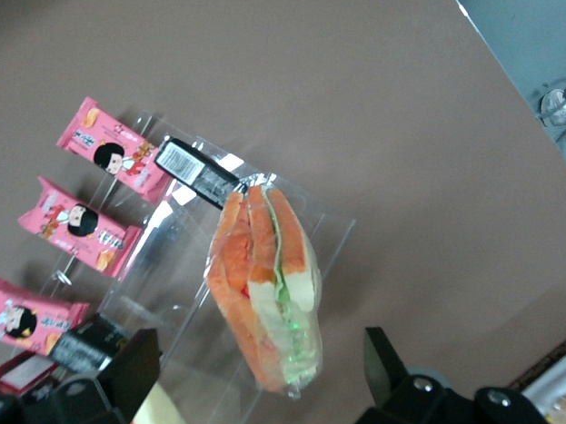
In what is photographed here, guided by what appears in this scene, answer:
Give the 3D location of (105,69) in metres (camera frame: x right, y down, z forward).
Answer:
(-0.210, -0.169, 0.414)

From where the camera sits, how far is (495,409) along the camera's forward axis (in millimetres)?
85

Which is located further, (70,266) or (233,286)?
(70,266)

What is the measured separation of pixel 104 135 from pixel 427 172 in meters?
0.36

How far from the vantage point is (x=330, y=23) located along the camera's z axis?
0.42 meters

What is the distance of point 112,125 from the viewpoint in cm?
34.7

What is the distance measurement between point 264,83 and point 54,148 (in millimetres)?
261

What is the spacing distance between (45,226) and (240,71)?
0.27 m

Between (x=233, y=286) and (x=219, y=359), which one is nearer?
(x=233, y=286)

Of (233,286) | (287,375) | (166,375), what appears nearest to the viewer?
(233,286)

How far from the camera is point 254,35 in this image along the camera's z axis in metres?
0.42

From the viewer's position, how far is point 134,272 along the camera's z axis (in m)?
0.41

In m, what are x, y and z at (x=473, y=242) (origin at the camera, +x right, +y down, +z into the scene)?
(0.233, 0.038, 0.422)

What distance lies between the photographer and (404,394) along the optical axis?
3.60 inches

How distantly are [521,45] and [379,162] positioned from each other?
1.09 m

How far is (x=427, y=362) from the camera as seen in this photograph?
0.42 metres

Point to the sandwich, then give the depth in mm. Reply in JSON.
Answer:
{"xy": [263, 282], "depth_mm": 162}

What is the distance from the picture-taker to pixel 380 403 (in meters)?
0.11
